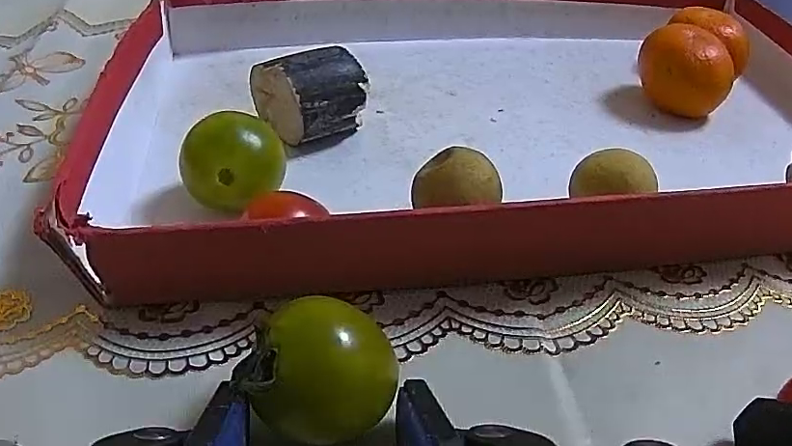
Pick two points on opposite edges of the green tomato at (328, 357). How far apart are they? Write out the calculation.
True size ≈ 3.2 cm
Opposite edges: (300, 444), (347, 303)
Apparent size = √((347 − 300)² + (444 − 303)²) = 149 px
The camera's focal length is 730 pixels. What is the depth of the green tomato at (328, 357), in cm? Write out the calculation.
Distance = focal length × true size / apparent size = 730 × 3.2 / 149 = 15.7 cm
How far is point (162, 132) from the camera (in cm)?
28.9
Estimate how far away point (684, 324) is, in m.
0.20
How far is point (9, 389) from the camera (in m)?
0.18
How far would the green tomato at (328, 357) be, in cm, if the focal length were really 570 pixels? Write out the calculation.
Distance = focal length × true size / apparent size = 570 × 3.2 / 149 = 12.2 cm
